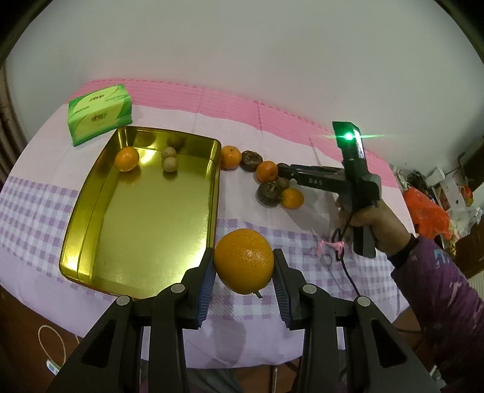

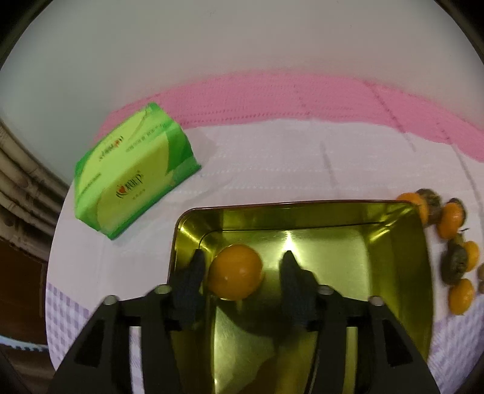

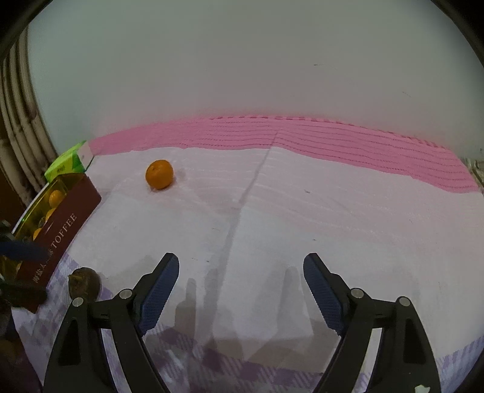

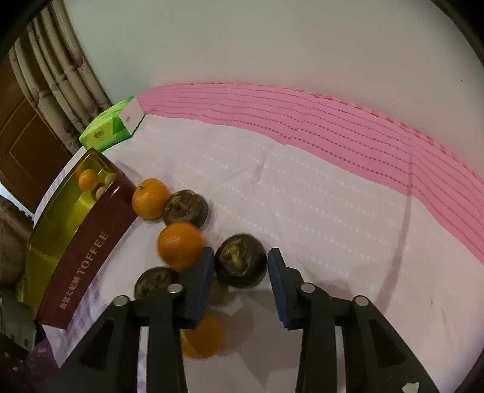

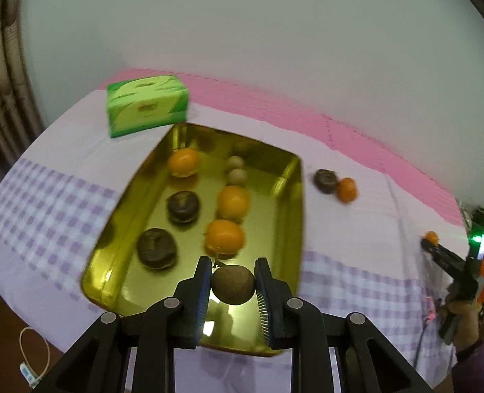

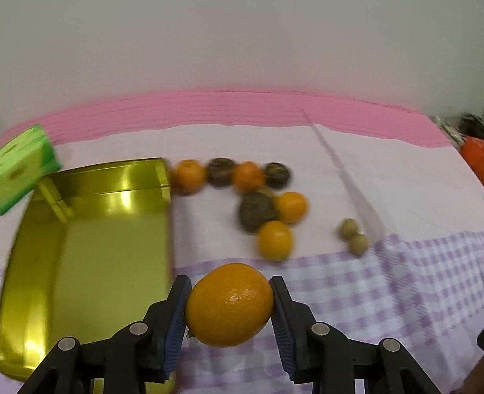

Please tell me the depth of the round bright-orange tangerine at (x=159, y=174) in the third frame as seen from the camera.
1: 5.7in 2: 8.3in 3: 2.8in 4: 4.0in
2
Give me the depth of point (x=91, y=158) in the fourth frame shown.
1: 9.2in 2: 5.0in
1
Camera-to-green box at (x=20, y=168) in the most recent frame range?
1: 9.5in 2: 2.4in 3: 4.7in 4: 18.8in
1
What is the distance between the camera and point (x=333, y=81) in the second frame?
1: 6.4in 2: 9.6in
2
